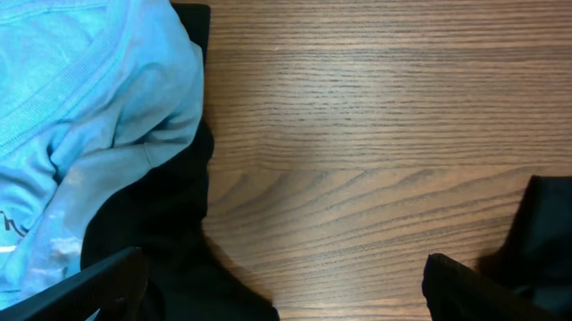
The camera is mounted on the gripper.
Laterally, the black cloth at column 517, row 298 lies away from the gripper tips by 5.3 cm to the right.
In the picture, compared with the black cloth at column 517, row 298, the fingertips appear higher.
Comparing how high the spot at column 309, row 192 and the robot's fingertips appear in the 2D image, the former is higher.
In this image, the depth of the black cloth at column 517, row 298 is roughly 6.4 cm.
